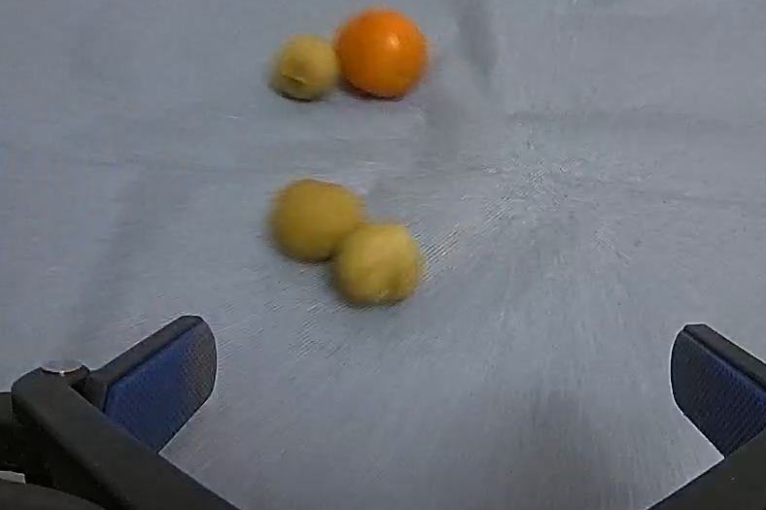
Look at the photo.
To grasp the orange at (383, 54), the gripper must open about 3.7 centimeters.
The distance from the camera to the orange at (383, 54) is 27.6 centimeters.
